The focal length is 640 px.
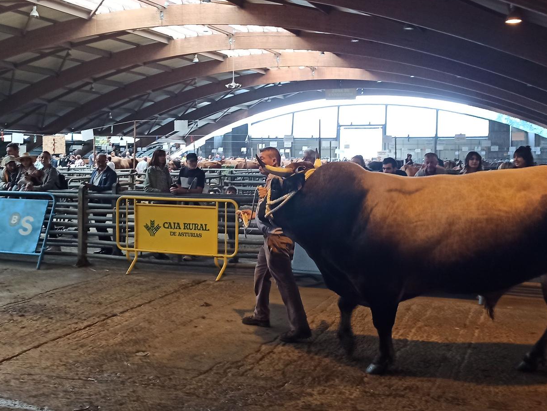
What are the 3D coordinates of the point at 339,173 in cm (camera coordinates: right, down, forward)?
(59, -29, 573)

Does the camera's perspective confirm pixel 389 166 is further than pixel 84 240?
Yes

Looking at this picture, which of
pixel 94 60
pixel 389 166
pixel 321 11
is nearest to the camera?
pixel 389 166

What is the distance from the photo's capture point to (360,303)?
5816mm

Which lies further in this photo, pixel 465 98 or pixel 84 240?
pixel 465 98

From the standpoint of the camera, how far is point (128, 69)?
39.6 metres

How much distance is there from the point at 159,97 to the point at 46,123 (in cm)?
894

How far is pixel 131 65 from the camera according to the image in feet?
114

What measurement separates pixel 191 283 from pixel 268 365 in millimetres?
3795

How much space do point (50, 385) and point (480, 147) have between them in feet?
162

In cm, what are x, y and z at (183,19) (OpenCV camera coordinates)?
(-367, -759, 2584)

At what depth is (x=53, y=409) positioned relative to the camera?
4.78 m

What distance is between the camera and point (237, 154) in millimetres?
58266

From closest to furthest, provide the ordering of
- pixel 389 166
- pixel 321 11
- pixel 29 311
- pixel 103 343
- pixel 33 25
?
pixel 103 343 < pixel 29 311 < pixel 389 166 < pixel 321 11 < pixel 33 25

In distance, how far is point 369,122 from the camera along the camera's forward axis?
53.6 metres

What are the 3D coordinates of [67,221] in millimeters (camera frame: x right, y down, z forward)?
(-3535, 272, 11154)

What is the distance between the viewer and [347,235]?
5574mm

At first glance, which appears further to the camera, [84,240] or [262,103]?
[262,103]

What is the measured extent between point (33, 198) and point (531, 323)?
329 inches

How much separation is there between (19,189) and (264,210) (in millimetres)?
7727

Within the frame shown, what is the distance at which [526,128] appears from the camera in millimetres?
49151

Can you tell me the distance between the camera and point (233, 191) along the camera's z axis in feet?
47.3

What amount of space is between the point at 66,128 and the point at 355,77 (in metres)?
20.8
